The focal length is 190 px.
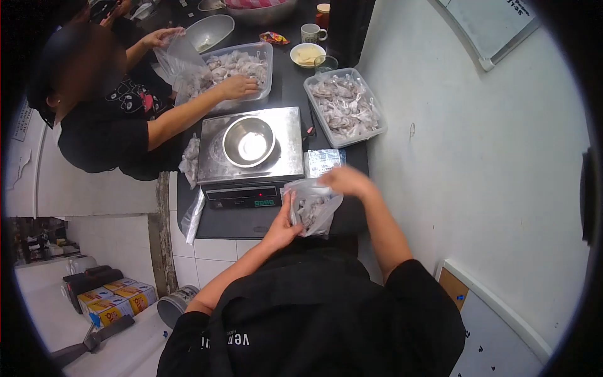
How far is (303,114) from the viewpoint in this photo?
674 millimetres

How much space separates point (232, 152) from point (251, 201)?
0.580ft

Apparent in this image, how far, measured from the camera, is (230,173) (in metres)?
0.55

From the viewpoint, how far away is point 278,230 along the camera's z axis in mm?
421

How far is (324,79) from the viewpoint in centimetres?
56.3

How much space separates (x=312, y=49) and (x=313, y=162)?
0.51m

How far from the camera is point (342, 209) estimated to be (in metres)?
0.84

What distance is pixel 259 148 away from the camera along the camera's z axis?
0.55m

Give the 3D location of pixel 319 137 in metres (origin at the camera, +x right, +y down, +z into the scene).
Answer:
(0.068, -0.212, 0.667)

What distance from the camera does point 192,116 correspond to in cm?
41.1

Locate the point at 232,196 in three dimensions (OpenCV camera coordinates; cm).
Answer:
(-22.2, -0.2, 59.9)

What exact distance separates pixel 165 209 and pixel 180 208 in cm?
100.9

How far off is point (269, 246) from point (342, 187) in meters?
0.20

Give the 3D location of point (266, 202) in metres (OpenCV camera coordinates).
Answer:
(-0.112, 0.017, 0.621)

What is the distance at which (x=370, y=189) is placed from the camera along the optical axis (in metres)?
0.38

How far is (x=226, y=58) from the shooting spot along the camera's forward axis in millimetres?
581

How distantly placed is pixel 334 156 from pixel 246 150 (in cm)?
29.0
